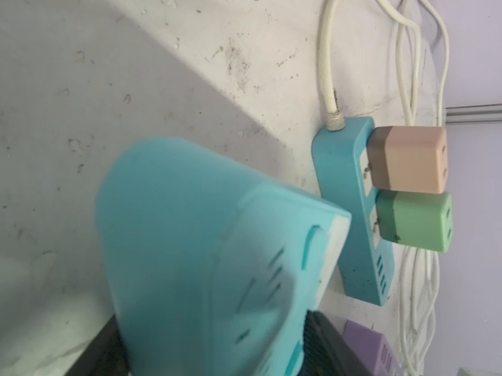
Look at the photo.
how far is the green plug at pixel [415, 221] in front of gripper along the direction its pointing 12.0 centimeters
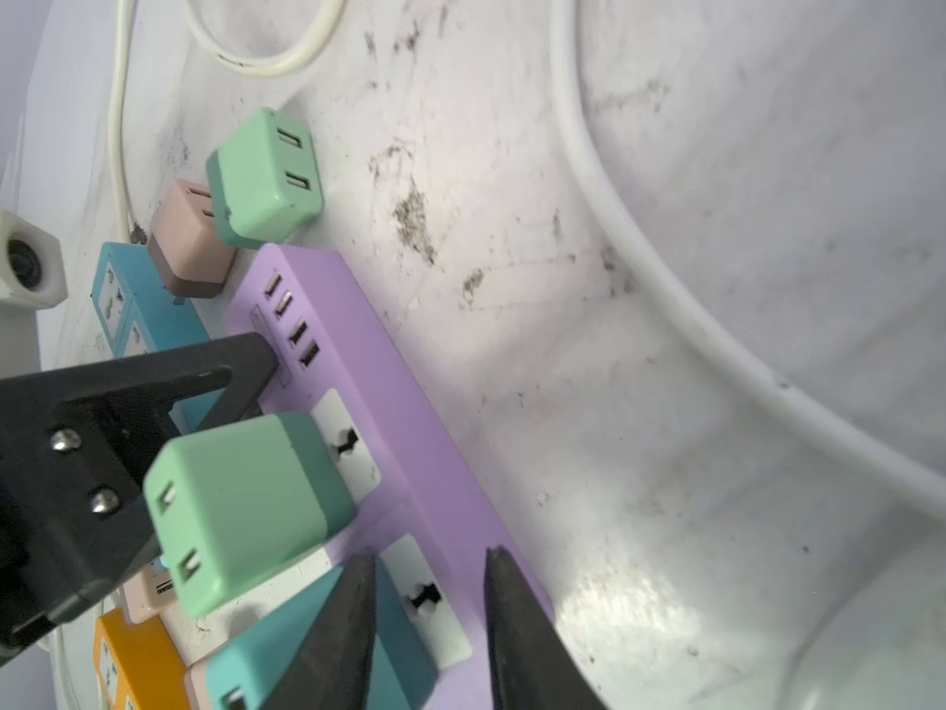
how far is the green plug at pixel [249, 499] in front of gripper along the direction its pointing 1.7 centimeters
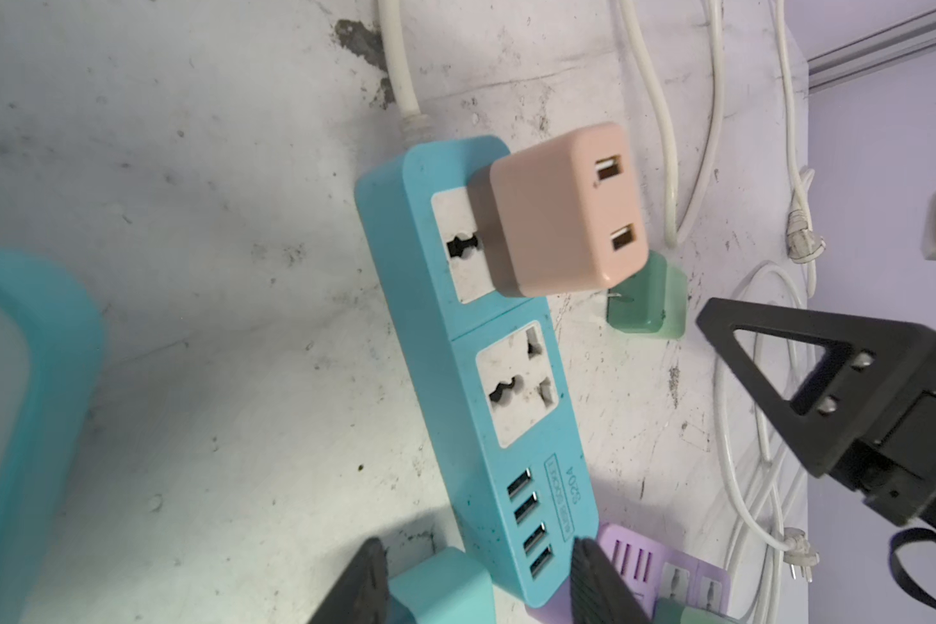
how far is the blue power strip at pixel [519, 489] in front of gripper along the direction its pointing 5.4 centimeters
